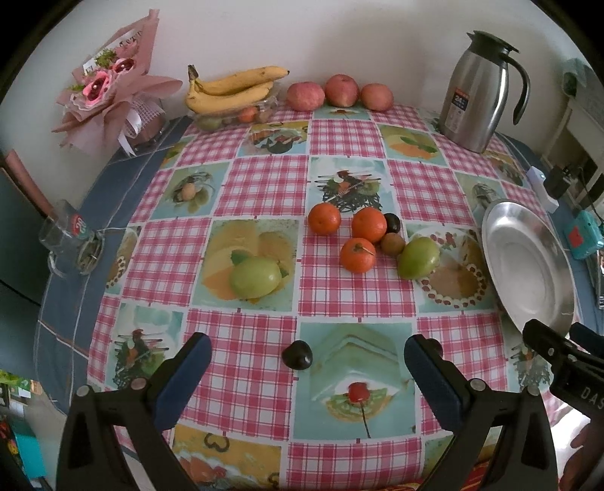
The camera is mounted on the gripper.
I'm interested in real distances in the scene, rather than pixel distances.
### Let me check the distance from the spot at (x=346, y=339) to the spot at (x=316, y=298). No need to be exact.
5 centimeters

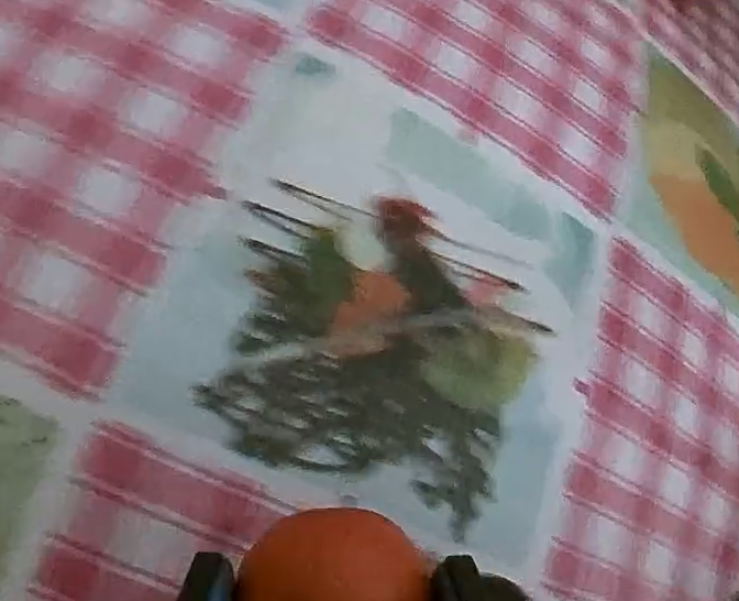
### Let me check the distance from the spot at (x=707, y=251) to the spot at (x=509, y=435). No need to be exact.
13 centimeters

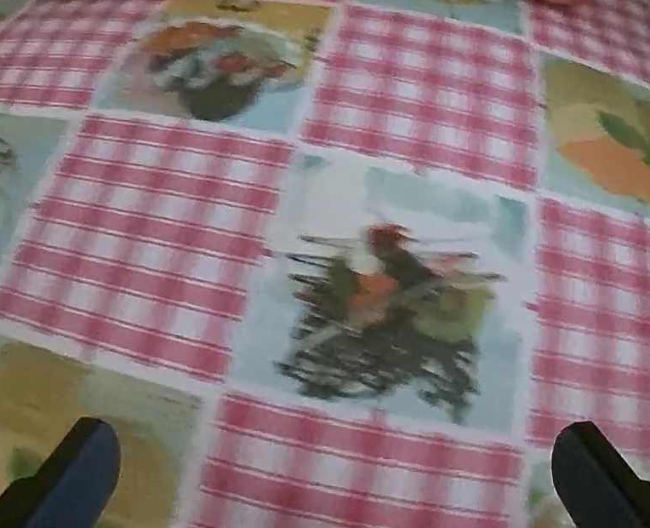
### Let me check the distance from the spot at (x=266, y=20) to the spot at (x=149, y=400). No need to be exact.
23 centimeters

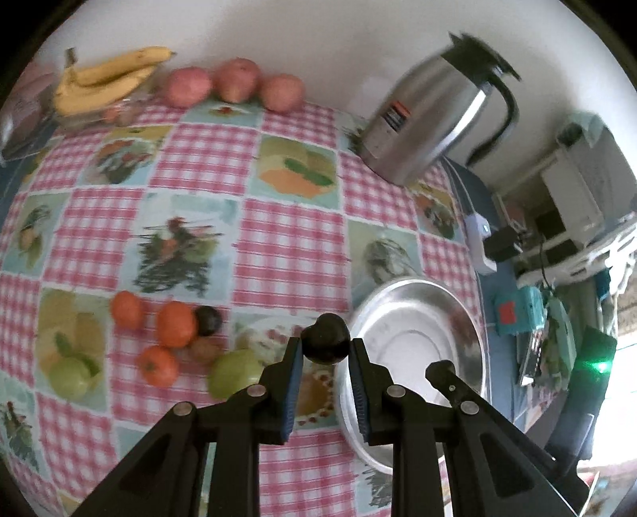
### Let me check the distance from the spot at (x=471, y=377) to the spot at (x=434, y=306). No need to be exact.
12 centimeters

